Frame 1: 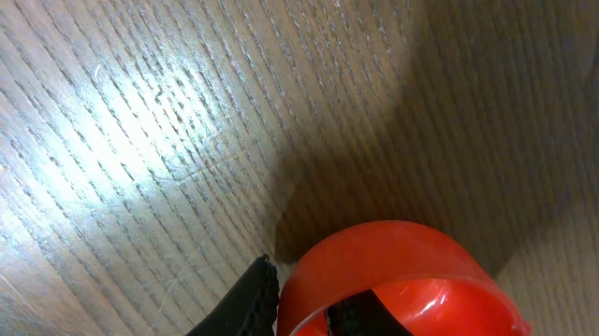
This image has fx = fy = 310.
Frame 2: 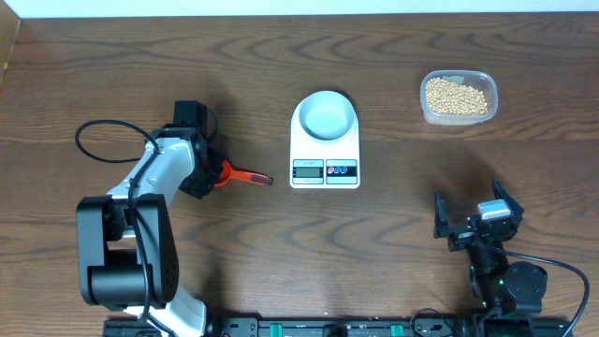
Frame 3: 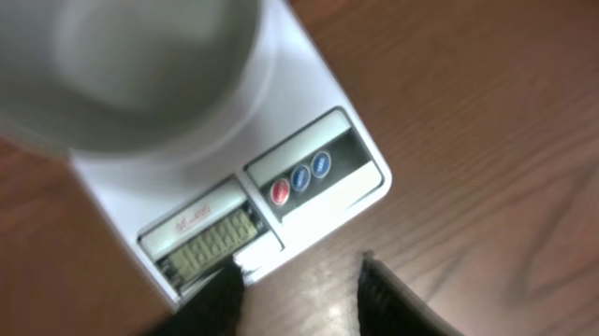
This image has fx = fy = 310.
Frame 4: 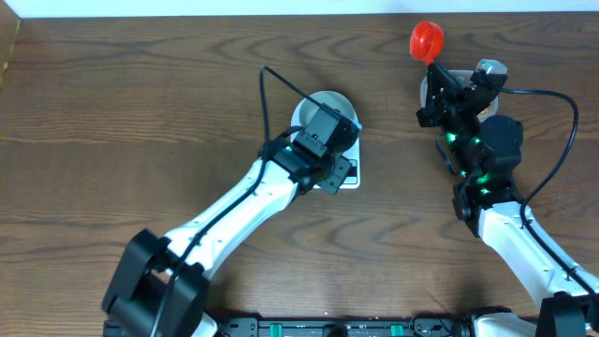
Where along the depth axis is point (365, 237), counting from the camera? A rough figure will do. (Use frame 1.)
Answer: 9 centimetres
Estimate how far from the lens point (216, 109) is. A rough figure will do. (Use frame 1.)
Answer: 9 centimetres
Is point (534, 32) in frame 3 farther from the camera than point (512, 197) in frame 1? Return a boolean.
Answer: true
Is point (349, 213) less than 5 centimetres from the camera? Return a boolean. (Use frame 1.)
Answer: false
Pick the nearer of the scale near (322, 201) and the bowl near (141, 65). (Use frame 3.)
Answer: the bowl
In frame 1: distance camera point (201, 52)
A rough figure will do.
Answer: 8 centimetres
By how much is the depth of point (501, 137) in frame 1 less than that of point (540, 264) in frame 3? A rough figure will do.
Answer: 12 centimetres
